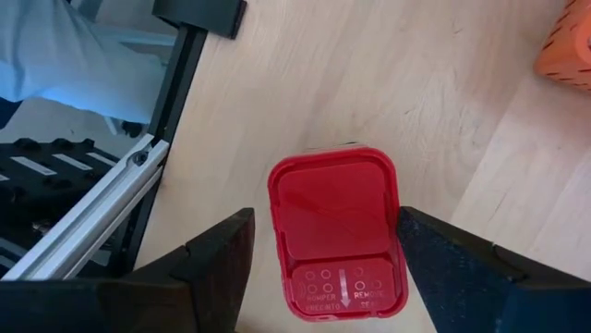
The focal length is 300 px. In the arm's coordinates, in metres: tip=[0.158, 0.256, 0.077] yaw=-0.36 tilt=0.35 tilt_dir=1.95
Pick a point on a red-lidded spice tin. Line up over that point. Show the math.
Red-lidded spice tin: at (337, 230)
Spot straight below the gripper: (325, 218)
Offset right in the picture ≈ 0.004 m
Offset up in the picture ≈ -0.003 m
Picture right, in the arm's axes = (cos(yaw), sin(yaw)) = (cos(-0.36), sin(-0.36)) = (0.936, -0.352)
Picture up, in the arm's axes = (-sin(yaw), cos(yaw)) = (0.352, 0.936)
Move = offset right × picture right + offset up × picture up = 0.004 × (0.936, -0.352) + (-0.003) × (0.352, 0.936) = (0.003, -0.004) m
Goal = tip + move = (0.158, 0.256) + (0.003, -0.004) = (0.161, 0.252) m
Length of the move = √(0.003² + (-0.004)²) = 0.005 m
Lined up before the move (within 0.02 m)? 0.005 < 0.02, so yes
